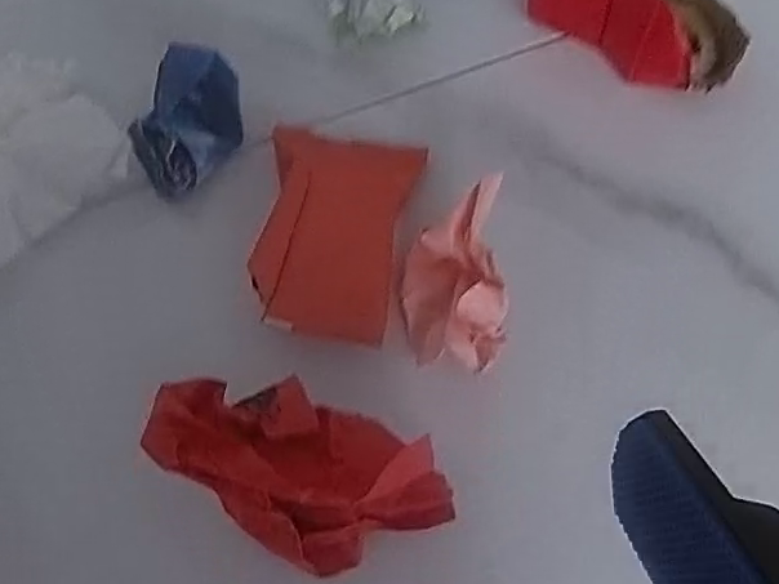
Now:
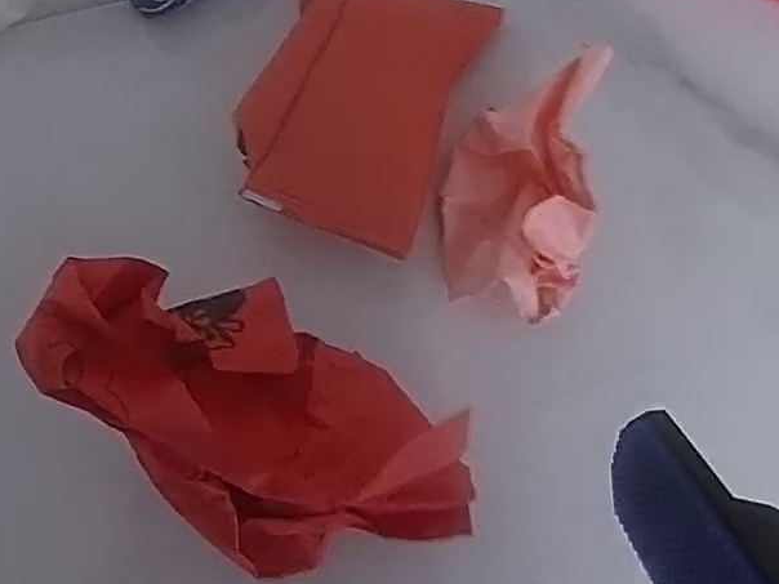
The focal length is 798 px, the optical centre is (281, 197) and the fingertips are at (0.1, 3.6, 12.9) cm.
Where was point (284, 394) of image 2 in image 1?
[313, 445]
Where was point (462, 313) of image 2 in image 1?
[426, 375]
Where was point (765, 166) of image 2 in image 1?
[644, 223]
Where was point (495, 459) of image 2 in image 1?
[464, 465]
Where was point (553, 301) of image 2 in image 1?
[490, 354]
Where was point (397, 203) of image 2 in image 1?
[370, 308]
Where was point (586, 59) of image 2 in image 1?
[484, 184]
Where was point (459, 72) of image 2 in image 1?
[401, 205]
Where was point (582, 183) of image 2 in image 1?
[493, 272]
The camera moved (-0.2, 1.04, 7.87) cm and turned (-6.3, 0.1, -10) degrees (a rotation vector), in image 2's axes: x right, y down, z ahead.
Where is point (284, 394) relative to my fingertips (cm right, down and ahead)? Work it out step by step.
Same point in image 1: (313, 445)
Lens distortion: too large to triangulate
Depth: about 12.6 cm
Right of the camera = (x - centre x) * depth / focal length = (284 - 281) * 12.6 / 798 = 0.0 cm
Down from the camera = (y - centre y) * depth / focal length = (394 - 197) * 12.6 / 798 = 3.1 cm
From the fingertips = (right, down, depth) - fingertips = (0.0, 3.1, 12.6) - (0.1, 3.6, 12.9) = (-0.1, -0.5, -0.3) cm
Between the fingers? yes
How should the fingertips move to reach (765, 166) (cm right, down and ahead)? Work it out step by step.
Same point in image 1: (644, 223)
Lens distortion: too large to triangulate
Depth: about 18.5 cm
Right of the camera: about 12.9 cm
Down from the camera: about -0.8 cm
From the fingertips = (right, down, depth) - fingertips = (12.9, -0.8, 18.5) - (0.1, 3.6, 12.9) = (12.8, -4.4, 5.6) cm
Between the fingers? no
